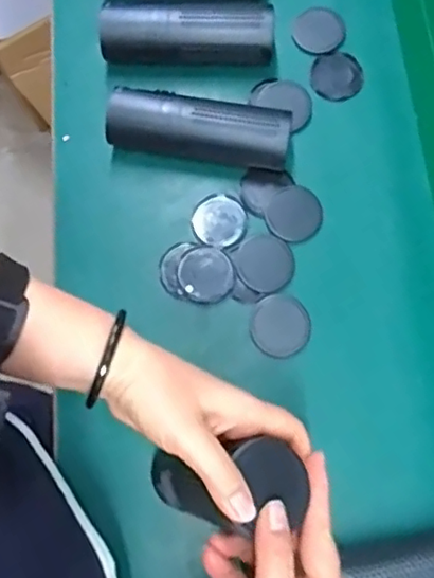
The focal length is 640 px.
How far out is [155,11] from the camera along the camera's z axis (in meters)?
0.570

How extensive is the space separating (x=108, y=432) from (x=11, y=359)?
0.703ft

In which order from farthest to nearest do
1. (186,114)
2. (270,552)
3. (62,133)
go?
(62,133) → (186,114) → (270,552)

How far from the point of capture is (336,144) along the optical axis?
0.596 metres

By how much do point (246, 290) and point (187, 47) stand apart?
9.14 inches

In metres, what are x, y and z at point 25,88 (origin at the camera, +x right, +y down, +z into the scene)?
(-0.335, -0.350, 1.069)

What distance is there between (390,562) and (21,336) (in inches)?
12.49

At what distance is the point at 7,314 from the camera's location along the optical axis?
1.172 ft

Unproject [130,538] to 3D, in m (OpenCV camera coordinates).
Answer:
(-0.072, 0.200, 0.558)

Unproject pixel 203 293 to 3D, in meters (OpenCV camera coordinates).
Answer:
(-0.012, 0.002, 0.572)

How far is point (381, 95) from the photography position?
609mm

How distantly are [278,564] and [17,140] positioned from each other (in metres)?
1.204

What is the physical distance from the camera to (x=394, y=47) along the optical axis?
2.037 ft

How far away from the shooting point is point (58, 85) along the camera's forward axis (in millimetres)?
603

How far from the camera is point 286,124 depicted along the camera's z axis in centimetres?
54.8

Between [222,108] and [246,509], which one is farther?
[222,108]

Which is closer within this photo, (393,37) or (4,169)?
(393,37)

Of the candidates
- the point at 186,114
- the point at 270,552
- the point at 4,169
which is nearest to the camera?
the point at 270,552

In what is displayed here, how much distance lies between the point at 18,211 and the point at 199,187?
3.020 feet

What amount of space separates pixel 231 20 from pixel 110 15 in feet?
0.377

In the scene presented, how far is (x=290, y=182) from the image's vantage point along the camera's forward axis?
590mm

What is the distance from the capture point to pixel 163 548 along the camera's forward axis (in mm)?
557

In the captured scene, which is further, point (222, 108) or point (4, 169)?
point (4, 169)
